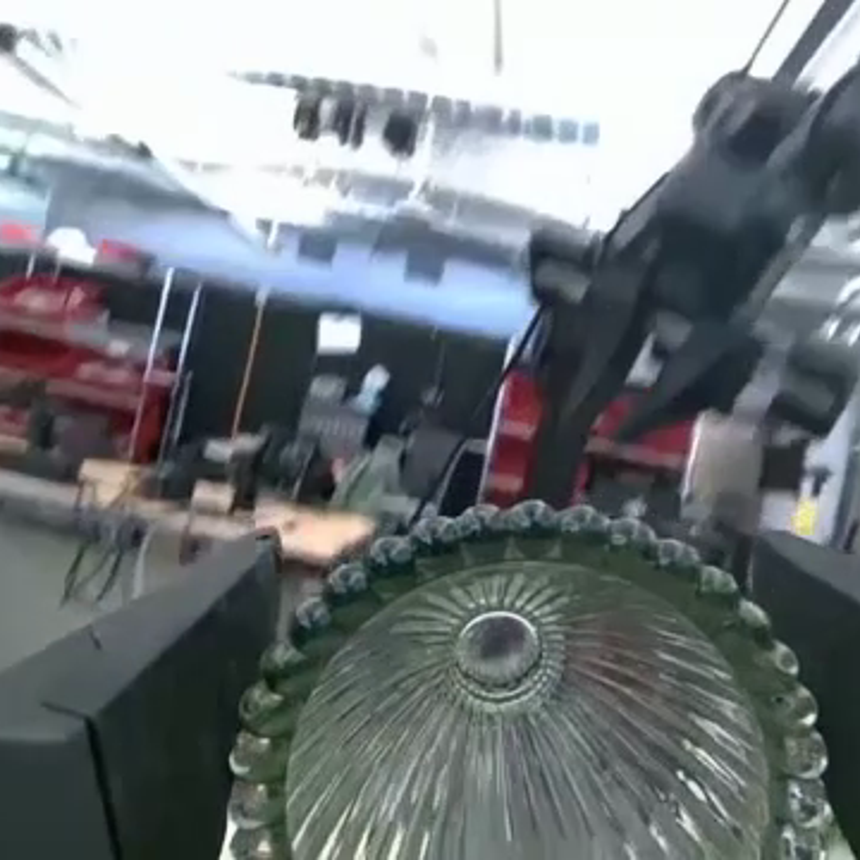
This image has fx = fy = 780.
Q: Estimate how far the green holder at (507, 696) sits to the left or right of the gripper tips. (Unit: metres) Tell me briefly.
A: Looks like 0.003 m to the left.
